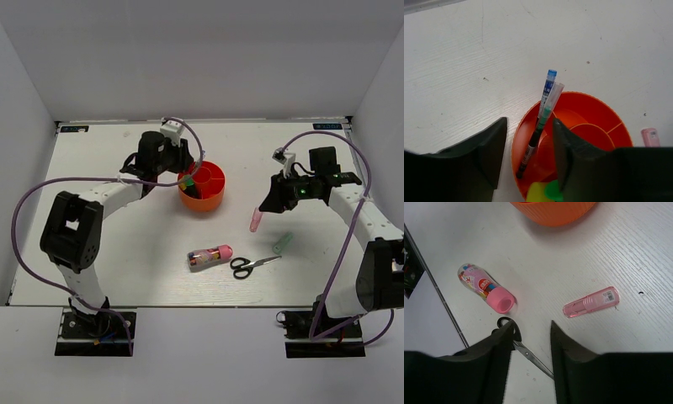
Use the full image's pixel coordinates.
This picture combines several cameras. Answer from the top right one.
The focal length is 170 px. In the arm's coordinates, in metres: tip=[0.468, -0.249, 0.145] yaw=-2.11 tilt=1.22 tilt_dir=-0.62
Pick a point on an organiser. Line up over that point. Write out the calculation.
Organiser: at (593, 110)
Spot straight below the gripper: (522, 129)
Offset right in the picture ≈ 0.097 m
Offset up in the picture ≈ 0.031 m
Picture right, in the arm's axes = (cos(yaw), sin(yaw)) = (cos(-2.11), sin(-2.11)) = (-0.513, -0.858)
Picture up, in the arm's axes = (-sin(yaw), cos(yaw)) = (0.858, -0.513)
Move = offset right * picture right + offset up * picture up = 0.097 * (-0.513, -0.858) + 0.031 * (0.858, -0.513) = (-0.023, -0.099) m
Target = tip + move = (0.468, -0.249) + (-0.023, -0.099) = (0.445, -0.348) m
Distance to move = sqrt((-0.023)^2 + (-0.099)^2) = 0.102 m
Already lined up (within 0.02 m)? 0.102 >= 0.02, so no
